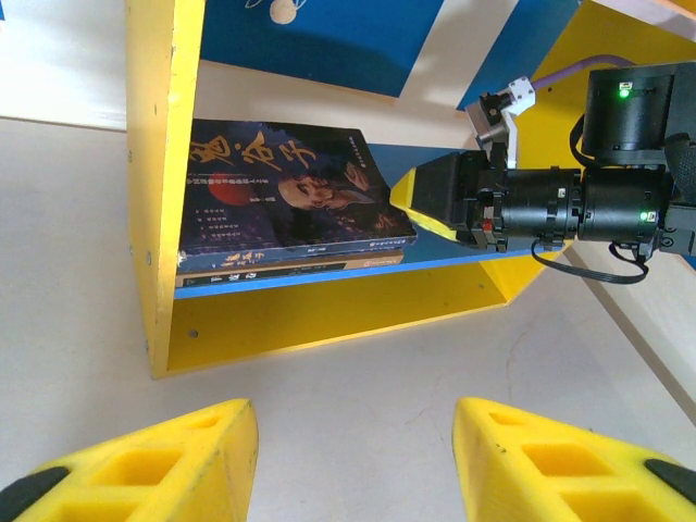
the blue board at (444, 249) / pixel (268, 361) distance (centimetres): 22.5
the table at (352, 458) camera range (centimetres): 42.4
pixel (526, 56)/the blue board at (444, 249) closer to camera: blue board at (444, 249)
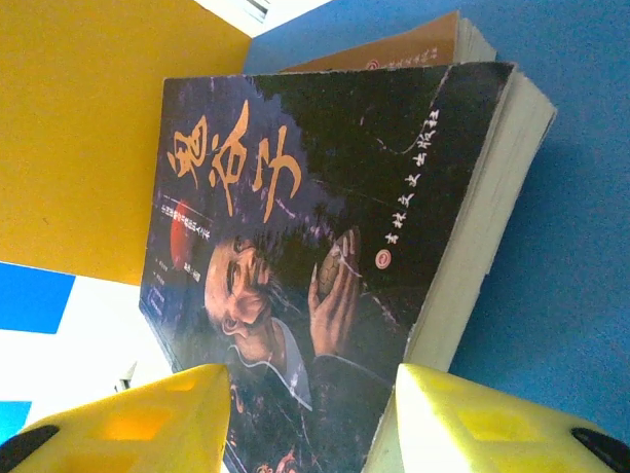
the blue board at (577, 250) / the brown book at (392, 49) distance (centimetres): 8.5
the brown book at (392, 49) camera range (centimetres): 13.7
